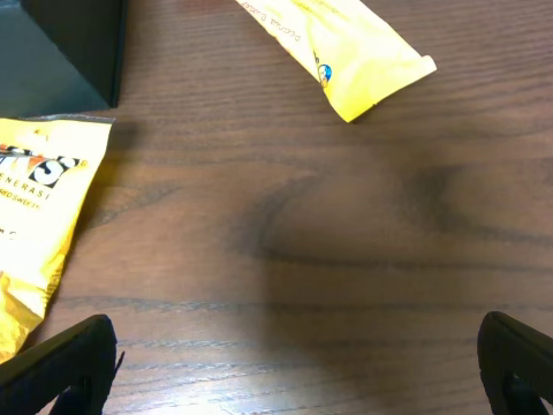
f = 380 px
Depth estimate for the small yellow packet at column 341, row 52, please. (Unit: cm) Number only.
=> 19.7
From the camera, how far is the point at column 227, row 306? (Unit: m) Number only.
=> 0.189
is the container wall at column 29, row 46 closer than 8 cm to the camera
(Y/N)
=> N
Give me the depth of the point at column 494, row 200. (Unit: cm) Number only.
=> 19.4
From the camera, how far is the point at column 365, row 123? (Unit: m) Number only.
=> 0.213
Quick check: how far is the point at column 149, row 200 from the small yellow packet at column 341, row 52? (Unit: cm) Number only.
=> 13.2
